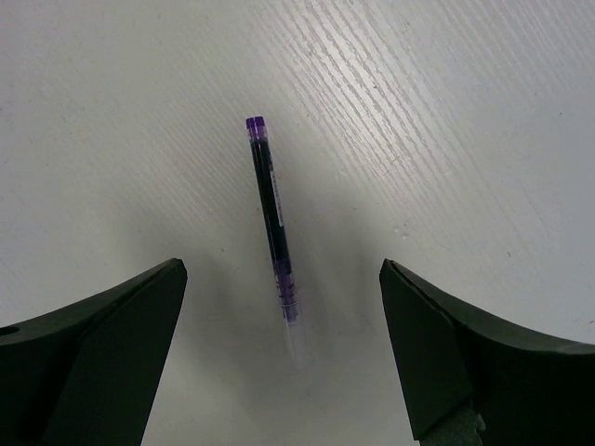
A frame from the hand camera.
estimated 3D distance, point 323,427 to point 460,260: 5.2 inches
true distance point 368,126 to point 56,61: 6.7 inches
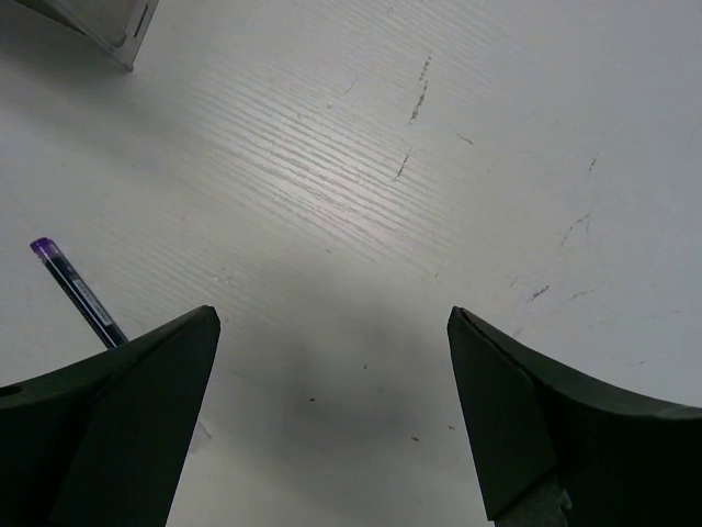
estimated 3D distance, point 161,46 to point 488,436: 9.6 inches
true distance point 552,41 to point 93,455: 11.0 inches
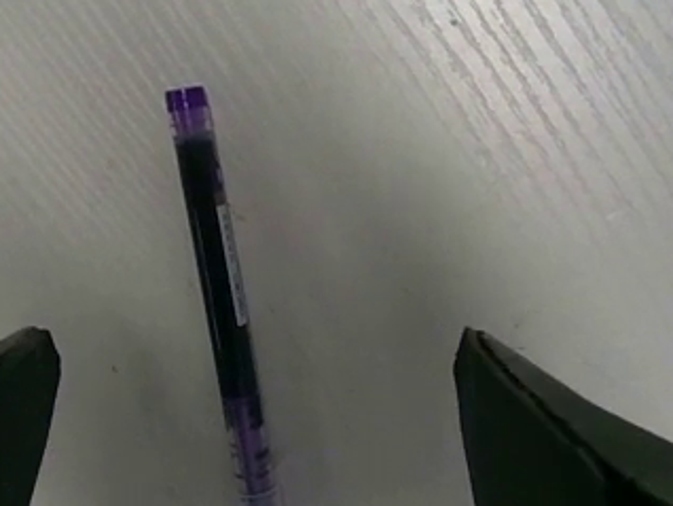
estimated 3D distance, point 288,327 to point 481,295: 1.9 inches
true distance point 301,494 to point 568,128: 4.5 inches
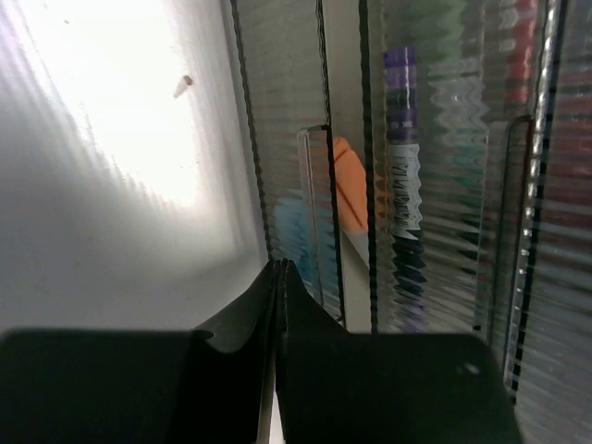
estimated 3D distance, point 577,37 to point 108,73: 5.0 inches
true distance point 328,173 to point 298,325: 2.3 inches
